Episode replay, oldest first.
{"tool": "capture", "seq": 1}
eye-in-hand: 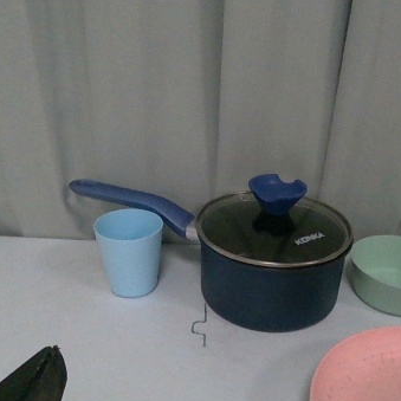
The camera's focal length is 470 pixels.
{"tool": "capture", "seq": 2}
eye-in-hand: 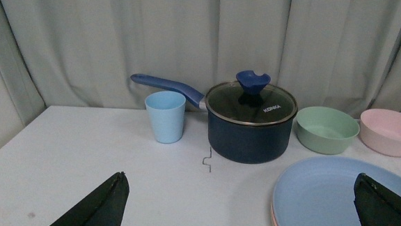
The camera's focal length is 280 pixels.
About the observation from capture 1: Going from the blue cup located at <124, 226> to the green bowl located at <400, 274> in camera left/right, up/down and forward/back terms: 34 centimetres to the right, 6 centimetres down and 4 centimetres forward.
